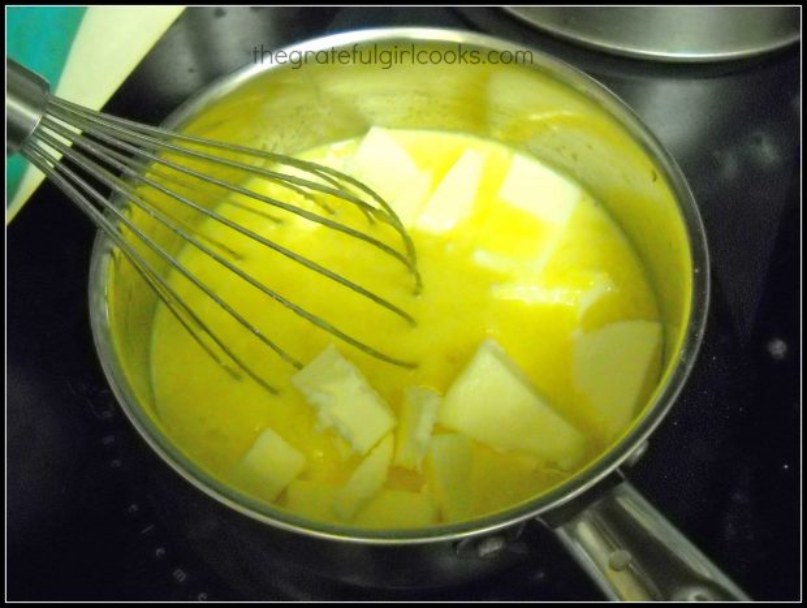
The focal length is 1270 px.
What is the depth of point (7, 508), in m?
0.358
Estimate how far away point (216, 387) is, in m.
0.375
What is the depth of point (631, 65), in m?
0.418
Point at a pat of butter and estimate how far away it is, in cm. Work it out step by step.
Pixel: (508, 412)
Endpoints: (457, 378), (579, 460)
Size in the image = sqrt((579 - 457)^2 + (460 - 378)^2) = 147 px
Actual size: about 4.1 cm
Depth = focal length * actual size / size in the image = 1270 * 4.1 / 147 = 35.4 cm
